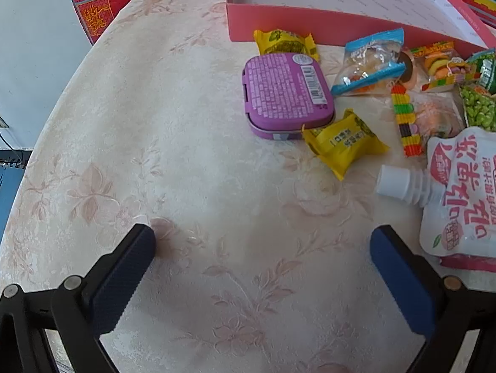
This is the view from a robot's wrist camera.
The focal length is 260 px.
If the robot grabbed at the view's centre and missed the small yellow candy seen at (346, 139), on which side of the small yellow candy seen at (346, 139) did that attempt land, right or left?
[A] left
[B] right
-> [A]
Suppose the small yellow candy seen at (346, 139) moved straight down the image without any sideways drift. Would it end up in the left half of the frame?
[A] no
[B] yes
-> [A]
Which side edge, right or left, would the pink box seen at (339, 0) leave the frame through if it took the shortest horizontal path out?
[A] left
[B] right
-> [B]
